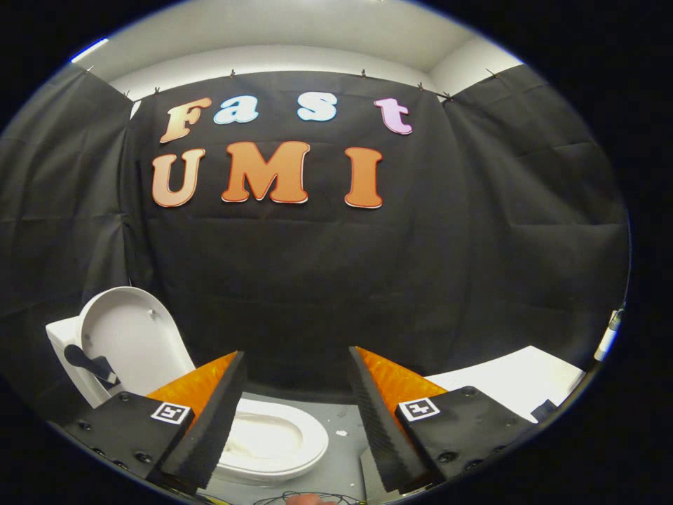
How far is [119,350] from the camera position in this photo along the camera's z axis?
28.3cm

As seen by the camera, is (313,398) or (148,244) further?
(313,398)

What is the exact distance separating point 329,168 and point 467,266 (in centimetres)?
94.7

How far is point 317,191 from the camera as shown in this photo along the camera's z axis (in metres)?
1.05

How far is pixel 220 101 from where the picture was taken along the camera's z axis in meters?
0.93

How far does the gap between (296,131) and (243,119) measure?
1.066 feet

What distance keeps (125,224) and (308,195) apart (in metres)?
1.14

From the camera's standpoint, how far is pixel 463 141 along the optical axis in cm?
103.5

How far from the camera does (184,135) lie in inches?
36.61

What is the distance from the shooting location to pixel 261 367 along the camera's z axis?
3.792ft

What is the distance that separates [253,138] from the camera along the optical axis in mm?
983

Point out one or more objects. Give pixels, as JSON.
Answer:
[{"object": "lid", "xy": [134, 337]}, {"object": "tank", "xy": [64, 344]}, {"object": "bowl", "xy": [291, 442]}]

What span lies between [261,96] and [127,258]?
138.4 centimetres

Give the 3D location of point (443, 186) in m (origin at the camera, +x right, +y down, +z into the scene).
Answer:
(0.603, -0.410, 1.092)

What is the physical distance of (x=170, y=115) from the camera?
894 mm

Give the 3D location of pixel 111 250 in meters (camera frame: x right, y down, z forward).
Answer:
(-1.243, -0.021, 0.786)
